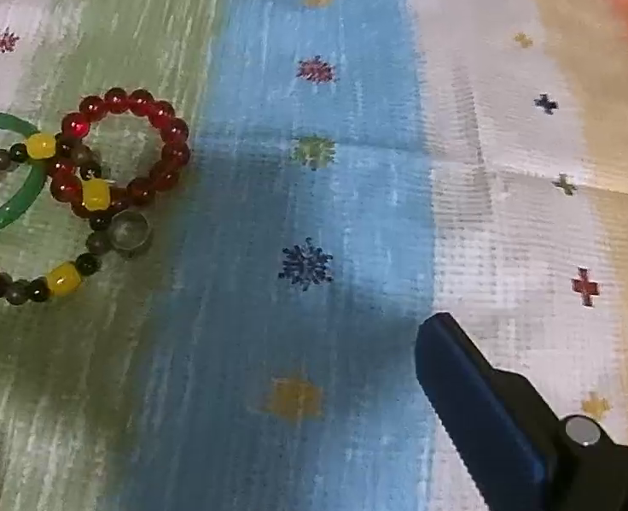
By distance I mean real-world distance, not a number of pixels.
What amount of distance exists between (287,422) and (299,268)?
0.07 metres

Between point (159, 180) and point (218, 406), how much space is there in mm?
106

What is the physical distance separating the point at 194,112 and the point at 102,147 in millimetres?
50

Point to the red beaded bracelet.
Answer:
(130, 155)

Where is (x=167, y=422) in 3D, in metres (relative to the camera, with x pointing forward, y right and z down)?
(0.185, -0.052, 0.064)

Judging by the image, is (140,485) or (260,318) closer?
(140,485)

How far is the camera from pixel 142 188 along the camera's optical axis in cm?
22.6

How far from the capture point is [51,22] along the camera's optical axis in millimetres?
266

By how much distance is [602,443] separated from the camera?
0.07 metres

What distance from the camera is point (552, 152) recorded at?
0.902 ft

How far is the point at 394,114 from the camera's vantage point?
27.0 cm

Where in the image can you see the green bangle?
[33,180]

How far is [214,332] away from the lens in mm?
204

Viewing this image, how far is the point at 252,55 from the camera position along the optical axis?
10.87 inches

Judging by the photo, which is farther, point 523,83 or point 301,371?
point 523,83

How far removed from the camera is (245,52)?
27.6cm

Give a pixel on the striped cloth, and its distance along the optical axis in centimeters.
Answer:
(314,220), 23.4 centimeters

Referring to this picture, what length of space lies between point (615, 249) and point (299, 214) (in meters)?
0.18

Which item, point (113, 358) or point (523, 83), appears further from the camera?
point (523, 83)

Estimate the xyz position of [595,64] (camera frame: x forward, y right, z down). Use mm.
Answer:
(321, 210, -124)
